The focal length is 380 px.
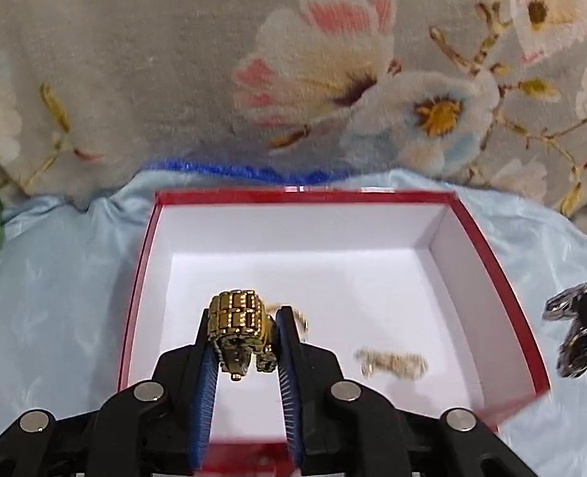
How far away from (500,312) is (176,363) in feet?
1.07

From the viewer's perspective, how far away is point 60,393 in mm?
277

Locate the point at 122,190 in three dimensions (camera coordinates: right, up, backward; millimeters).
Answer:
(-212, 60, -439)

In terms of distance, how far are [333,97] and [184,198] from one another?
0.21m

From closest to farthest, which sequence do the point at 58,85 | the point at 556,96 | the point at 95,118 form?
the point at 58,85
the point at 95,118
the point at 556,96

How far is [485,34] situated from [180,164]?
0.41 meters

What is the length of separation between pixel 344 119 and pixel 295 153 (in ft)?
0.26

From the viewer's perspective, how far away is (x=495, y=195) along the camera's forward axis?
1.813ft

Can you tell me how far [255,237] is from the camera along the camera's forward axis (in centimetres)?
41.5

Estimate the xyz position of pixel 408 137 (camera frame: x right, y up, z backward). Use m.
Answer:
(0.153, 0.130, -0.471)

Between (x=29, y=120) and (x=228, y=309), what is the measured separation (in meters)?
0.44

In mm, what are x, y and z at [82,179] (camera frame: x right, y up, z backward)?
(-283, 78, -454)

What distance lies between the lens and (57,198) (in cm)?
46.4

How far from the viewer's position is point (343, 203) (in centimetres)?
39.6

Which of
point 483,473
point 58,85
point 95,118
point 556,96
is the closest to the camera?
point 483,473

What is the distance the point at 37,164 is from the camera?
0.42 metres

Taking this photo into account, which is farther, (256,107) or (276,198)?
(256,107)

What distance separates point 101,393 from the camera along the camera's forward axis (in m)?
0.29

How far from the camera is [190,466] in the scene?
0.06m

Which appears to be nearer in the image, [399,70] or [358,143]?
[399,70]

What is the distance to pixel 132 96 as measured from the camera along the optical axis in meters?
0.38

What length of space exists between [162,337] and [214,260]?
0.366 feet

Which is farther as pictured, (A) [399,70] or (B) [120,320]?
(A) [399,70]
